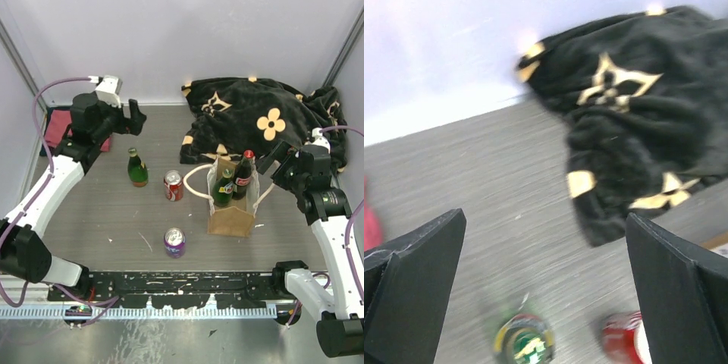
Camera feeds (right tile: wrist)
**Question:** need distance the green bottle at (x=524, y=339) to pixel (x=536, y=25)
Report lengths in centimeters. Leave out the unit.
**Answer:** 44.4

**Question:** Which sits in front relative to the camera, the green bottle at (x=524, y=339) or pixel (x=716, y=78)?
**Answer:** green bottle at (x=524, y=339)

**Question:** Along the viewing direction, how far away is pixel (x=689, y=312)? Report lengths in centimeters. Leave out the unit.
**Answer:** 8.3

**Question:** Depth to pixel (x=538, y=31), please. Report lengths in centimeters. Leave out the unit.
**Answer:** 48.2

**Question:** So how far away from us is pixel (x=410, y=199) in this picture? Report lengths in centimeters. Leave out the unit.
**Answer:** 45.6

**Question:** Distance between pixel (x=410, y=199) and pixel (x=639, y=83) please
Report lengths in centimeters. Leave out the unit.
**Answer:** 40.2

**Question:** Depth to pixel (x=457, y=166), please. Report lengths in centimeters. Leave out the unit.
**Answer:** 49.0

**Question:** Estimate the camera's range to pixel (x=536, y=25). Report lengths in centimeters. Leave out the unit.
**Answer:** 47.1

